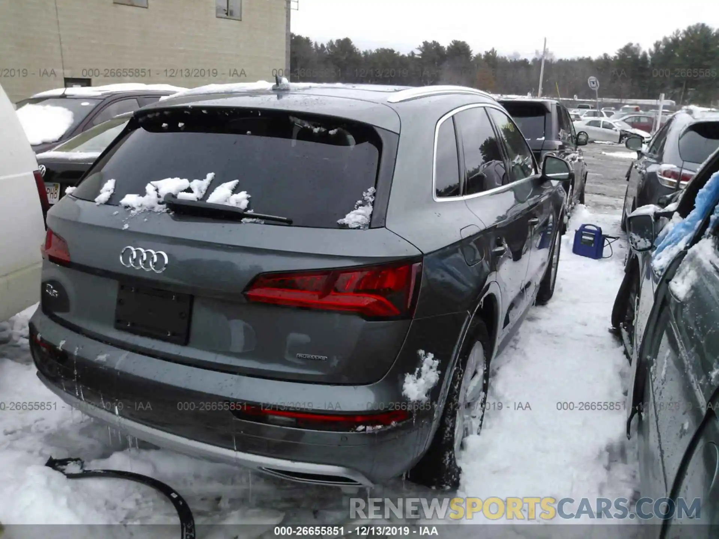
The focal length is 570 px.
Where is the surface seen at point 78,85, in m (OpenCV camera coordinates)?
(-9.44, -6.19, 19.27)

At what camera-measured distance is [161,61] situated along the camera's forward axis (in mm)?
21438

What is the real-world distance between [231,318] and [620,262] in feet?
20.9

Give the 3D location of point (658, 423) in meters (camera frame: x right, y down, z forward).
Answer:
(1.11, 0.58, 2.13)

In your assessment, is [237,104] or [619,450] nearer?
[237,104]

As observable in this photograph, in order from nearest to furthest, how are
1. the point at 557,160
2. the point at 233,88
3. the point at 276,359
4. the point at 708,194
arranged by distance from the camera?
1. the point at 276,359
2. the point at 708,194
3. the point at 233,88
4. the point at 557,160

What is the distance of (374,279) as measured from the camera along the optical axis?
2.03 m

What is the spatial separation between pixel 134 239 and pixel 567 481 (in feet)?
7.85

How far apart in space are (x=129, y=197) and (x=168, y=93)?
6.50 metres

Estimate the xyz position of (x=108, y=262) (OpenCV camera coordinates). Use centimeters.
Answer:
(-99, -3, 227)

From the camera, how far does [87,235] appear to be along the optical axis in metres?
2.36

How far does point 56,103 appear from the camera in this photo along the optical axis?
7602mm

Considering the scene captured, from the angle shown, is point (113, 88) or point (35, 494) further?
point (113, 88)

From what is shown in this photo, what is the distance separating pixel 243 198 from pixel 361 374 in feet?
2.62

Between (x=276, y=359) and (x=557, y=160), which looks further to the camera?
(x=557, y=160)

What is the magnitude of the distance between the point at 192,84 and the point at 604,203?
55.5 feet

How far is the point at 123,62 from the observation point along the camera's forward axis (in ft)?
66.3

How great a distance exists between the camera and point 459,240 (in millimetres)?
2467

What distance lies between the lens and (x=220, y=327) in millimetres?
2115

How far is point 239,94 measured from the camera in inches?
106

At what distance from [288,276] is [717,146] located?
5.28 meters

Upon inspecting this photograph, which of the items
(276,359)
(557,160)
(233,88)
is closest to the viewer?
(276,359)

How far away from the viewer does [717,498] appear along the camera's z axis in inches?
52.3
